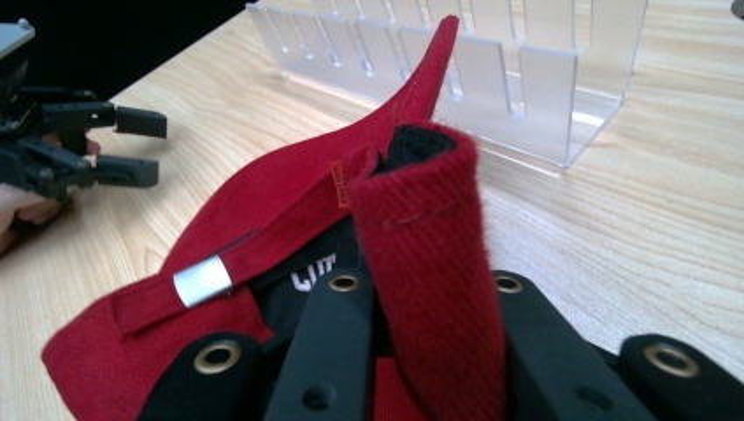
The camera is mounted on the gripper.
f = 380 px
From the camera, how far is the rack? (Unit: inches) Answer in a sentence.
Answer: It's roughly 7.4 inches from the lens.
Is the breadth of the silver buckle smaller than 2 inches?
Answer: yes
